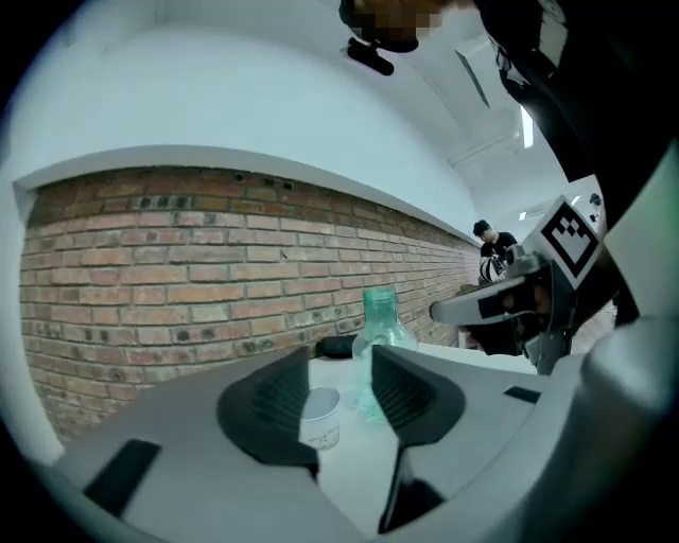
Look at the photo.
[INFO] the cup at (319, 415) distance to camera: 244 millimetres
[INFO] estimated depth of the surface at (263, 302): 481 millimetres
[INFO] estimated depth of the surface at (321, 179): 580 millimetres
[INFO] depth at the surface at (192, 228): 386 millimetres
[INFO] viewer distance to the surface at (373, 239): 822 millimetres
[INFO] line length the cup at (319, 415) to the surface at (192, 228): 603 millimetres
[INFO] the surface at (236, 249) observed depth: 458 millimetres
